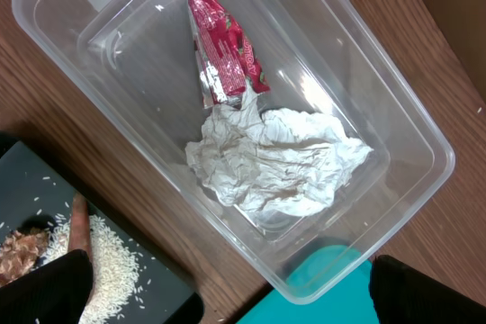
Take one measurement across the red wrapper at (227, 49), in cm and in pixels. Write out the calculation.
Actual size ≈ 5.3 cm
Edges: (197, 55), (252, 46)
Size in the image = √((252 - 197)² + (55 - 46)²) = 56 px
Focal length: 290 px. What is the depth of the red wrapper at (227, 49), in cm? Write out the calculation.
Depth = focal length · actual size / size in the image = 290 · 5.3 / 56 = 27.4 cm
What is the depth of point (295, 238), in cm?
33.7
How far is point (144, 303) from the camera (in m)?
0.329
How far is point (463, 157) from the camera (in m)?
0.361
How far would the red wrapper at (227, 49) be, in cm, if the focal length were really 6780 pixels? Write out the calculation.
Depth = focal length · actual size / size in the image = 6780 · 5.3 / 56 = 641.7 cm
